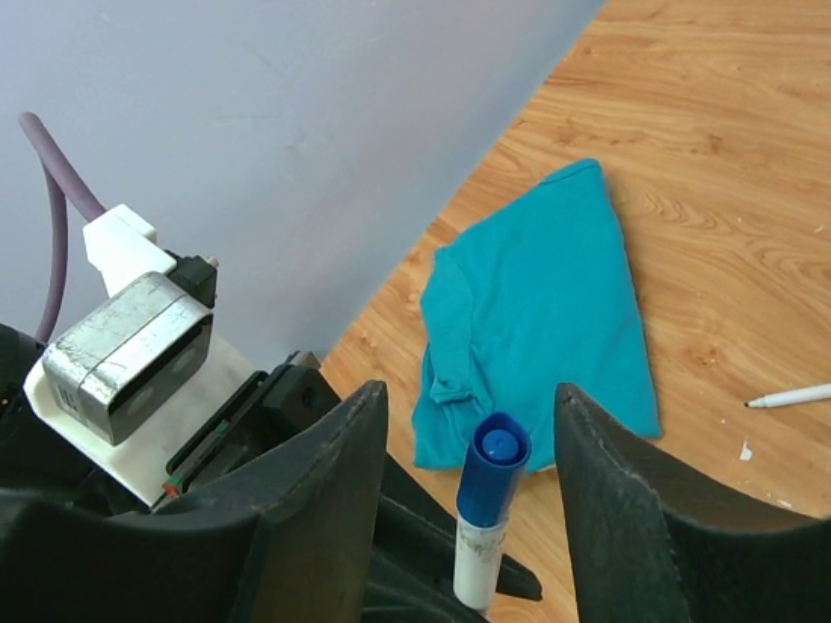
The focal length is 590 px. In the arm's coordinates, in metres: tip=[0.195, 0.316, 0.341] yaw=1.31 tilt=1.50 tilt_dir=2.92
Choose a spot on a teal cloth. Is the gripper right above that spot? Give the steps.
Teal cloth: pixel (540, 306)
Where the gripper would land: (741, 601)
Offset right in the picture ≈ -0.109 m
Offset up in the picture ≈ 0.262 m
Picture right, in the arm's axes = (cos(yaw), sin(yaw)) = (cos(1.31), sin(1.31)) = (0.258, 0.966)
Picture up, in the arm's axes = (-sin(yaw), cos(yaw)) = (-0.966, 0.258)
Move = offset right * picture right + offset up * picture up = -0.109 * (0.258, 0.966) + 0.262 * (-0.966, 0.258) = (-0.281, -0.038) m
Goal = tip + move = (0.195, 0.316) + (-0.281, -0.038) = (-0.086, 0.278) m
Distance to move = sqrt((-0.281)^2 + (-0.038)^2) = 0.284 m
Lined up (within 0.02 m)? 0.284 >= 0.02, so no
